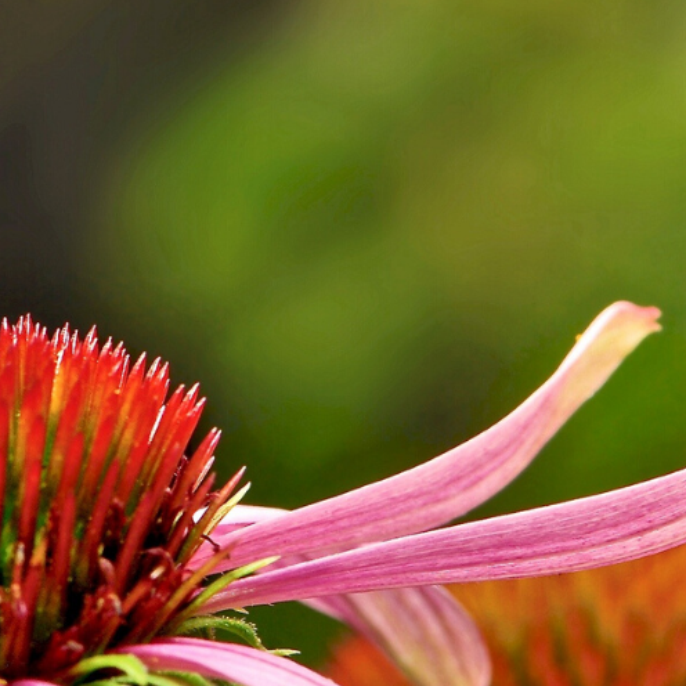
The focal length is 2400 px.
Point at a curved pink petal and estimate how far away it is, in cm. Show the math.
Pixel: (452, 468)
Endpoints: (224, 567), (656, 327)
Size in pixels = √((656 − 224)² + (567 − 327)²) = 494 px
Actual size ≈ 2.2 cm
Distance = focal length × actual size / size in pixels = 2400 × 2.2 / 494 = 10.7 cm
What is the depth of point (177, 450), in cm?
10.7
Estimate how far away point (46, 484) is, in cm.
10.3
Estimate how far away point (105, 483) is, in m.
0.10
